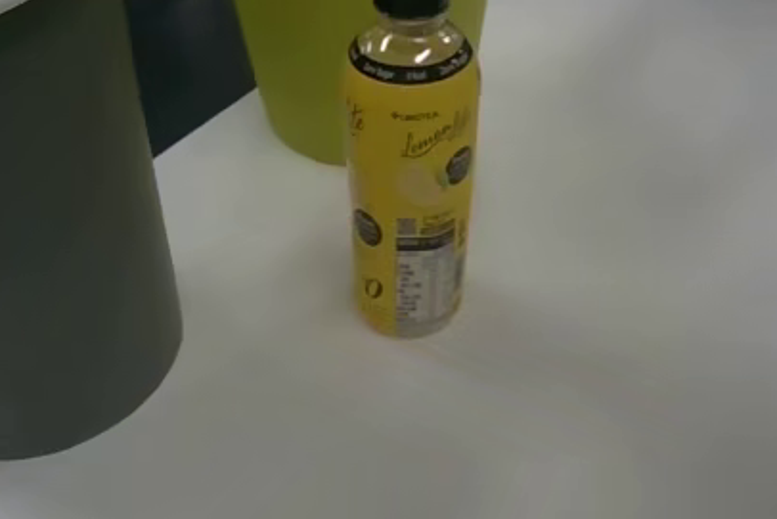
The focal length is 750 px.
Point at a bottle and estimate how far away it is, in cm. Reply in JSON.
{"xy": [410, 140], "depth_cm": 32.9}
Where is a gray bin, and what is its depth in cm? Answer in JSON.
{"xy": [37, 152], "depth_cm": 26.6}
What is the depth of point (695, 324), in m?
0.44
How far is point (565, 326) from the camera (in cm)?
44.2
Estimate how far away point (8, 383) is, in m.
0.34
